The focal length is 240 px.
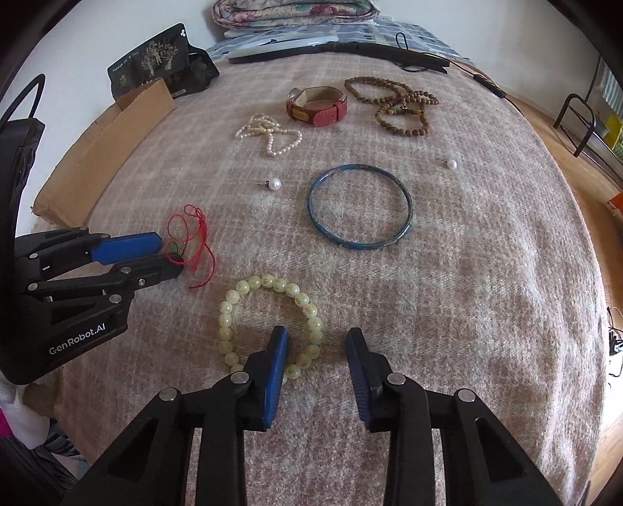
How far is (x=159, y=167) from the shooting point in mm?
199

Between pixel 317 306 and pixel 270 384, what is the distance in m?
0.06

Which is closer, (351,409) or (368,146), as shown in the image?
(351,409)

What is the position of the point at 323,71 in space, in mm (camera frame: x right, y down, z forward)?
(15, -287, 258)

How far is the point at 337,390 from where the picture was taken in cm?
10.9

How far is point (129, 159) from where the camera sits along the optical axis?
0.23 m

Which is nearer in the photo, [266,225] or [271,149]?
[266,225]

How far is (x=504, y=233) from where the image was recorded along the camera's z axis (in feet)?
0.43

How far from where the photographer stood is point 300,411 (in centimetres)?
10.6

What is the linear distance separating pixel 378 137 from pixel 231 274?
0.525 feet

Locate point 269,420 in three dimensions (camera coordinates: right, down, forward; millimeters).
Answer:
(-14, 48, 66)

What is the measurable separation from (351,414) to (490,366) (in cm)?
8.2

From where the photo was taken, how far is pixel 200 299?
135 mm

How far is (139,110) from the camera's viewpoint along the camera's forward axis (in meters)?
0.20

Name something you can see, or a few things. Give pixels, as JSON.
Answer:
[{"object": "pale yellow bead bracelet", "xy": [273, 323]}, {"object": "red-strapped watch", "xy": [317, 105]}, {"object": "pearl strand", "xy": [269, 134]}, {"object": "blue bangle", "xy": [360, 206]}, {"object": "long dark case", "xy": [351, 45]}, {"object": "metal rack", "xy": [580, 117]}]

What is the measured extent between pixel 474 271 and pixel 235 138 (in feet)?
0.75

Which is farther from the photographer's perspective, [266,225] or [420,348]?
[266,225]

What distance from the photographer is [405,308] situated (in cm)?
12.1
